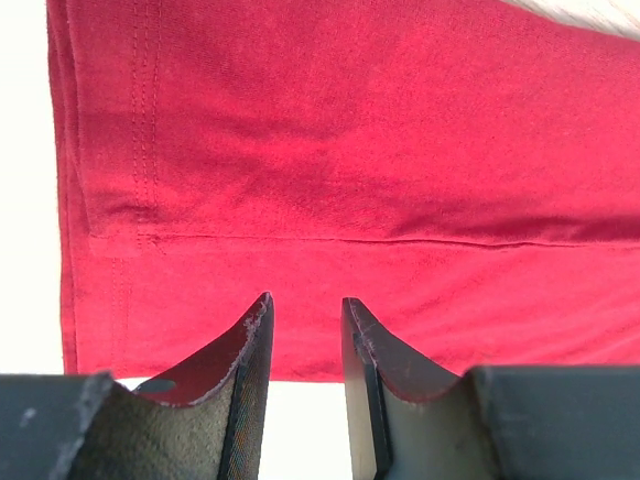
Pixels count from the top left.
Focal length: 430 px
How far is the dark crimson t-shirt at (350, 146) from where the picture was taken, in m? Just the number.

0.186

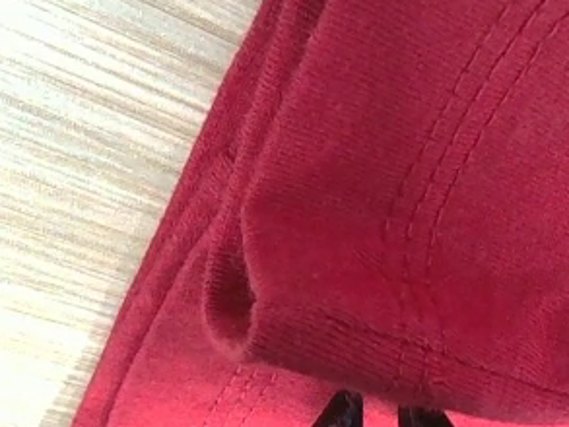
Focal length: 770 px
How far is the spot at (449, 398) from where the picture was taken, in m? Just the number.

0.140

